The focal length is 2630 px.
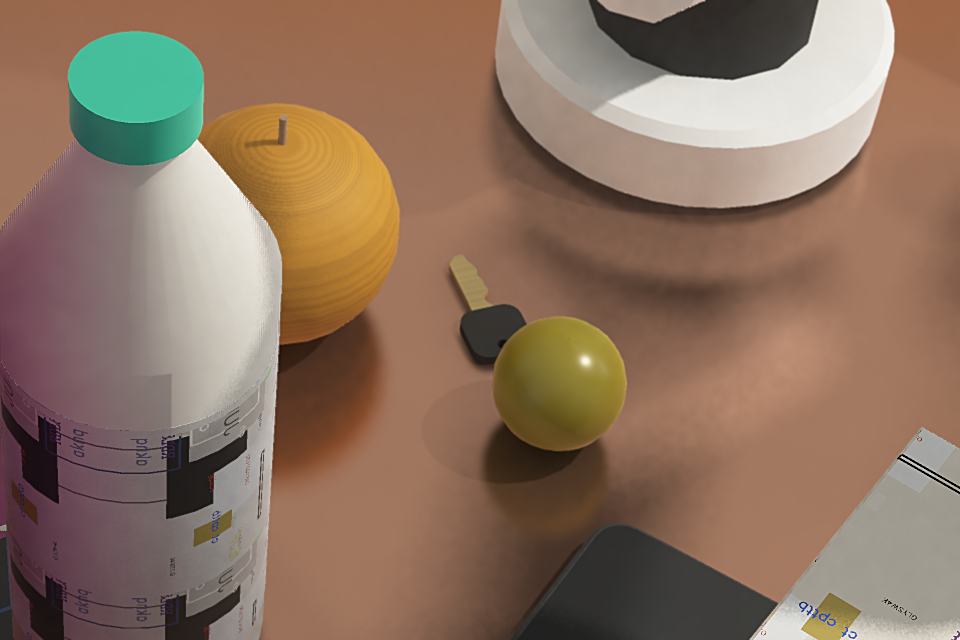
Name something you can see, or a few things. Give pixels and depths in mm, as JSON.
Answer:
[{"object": "bottle", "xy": [137, 368], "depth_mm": 607}]

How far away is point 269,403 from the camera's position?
654mm

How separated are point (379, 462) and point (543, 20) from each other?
0.567 ft

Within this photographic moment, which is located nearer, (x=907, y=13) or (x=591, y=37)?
(x=591, y=37)

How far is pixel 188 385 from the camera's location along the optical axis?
24.23 inches

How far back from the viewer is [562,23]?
0.865 m

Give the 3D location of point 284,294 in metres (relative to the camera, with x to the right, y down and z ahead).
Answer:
(-0.057, -0.007, 0.764)

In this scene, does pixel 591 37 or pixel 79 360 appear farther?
pixel 591 37

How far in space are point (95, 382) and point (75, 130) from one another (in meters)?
0.061

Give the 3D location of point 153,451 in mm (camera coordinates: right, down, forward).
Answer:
(-78, 31, 629)

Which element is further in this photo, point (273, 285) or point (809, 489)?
point (809, 489)

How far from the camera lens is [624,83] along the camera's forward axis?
0.849 metres

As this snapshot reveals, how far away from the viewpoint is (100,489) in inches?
25.17

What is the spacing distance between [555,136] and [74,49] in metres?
0.166

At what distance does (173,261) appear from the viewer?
0.601m

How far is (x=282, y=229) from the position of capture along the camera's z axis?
0.758 m

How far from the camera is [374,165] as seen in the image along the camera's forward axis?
2.562 ft

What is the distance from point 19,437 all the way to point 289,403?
0.158m
